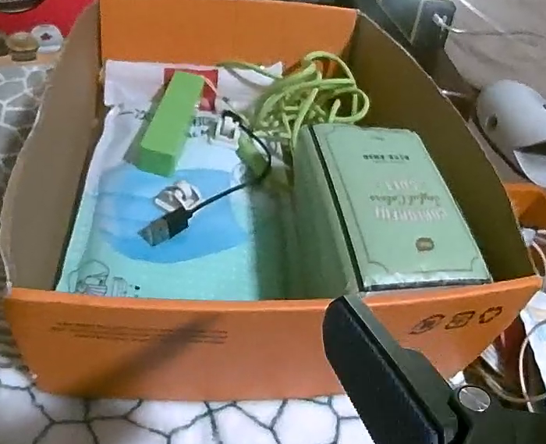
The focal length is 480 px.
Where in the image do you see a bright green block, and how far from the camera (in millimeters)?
(168, 124), 318 millimeters

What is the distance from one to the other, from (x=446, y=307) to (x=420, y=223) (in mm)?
54

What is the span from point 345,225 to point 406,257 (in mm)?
35

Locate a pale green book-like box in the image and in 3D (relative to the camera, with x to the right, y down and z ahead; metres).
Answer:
(395, 214), at (0.063, -0.003, 0.241)

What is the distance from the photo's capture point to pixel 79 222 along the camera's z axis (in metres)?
0.266

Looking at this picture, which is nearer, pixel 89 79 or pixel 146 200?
pixel 146 200

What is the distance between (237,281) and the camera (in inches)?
10.56

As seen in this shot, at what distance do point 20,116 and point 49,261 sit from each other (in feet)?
0.667

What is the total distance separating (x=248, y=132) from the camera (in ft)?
1.165

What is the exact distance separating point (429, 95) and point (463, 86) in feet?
1.004

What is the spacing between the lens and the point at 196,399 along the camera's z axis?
230 millimetres

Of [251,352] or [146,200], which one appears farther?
[146,200]

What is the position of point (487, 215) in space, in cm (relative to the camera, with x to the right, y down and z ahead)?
(12.9, 0.0, 26.5)

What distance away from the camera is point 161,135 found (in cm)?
31.0

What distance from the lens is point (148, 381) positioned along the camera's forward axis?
0.208m

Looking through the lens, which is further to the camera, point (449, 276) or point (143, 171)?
point (143, 171)

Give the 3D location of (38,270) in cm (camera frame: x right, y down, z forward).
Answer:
(-10.8, 2.5, 20.6)

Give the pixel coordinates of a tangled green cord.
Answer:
[309, 97]

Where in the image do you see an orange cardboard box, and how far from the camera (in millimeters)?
(215,339), 181 millimeters

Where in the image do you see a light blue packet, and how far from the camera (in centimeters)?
(176, 253), 27.0 centimeters

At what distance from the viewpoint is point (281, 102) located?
1.283ft

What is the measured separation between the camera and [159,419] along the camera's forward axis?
223 mm
